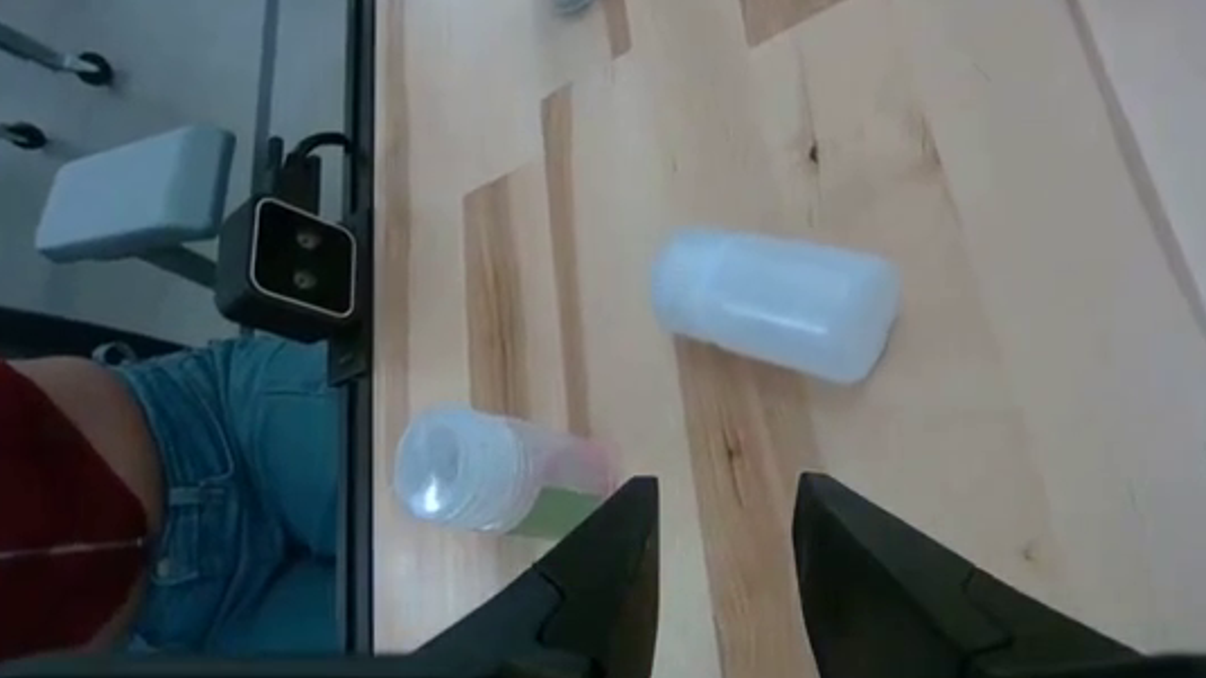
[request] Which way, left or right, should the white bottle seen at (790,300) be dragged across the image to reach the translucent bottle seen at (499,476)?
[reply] left
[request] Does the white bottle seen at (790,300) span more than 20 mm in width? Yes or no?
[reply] yes
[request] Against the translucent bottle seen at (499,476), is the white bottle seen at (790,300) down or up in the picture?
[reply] up
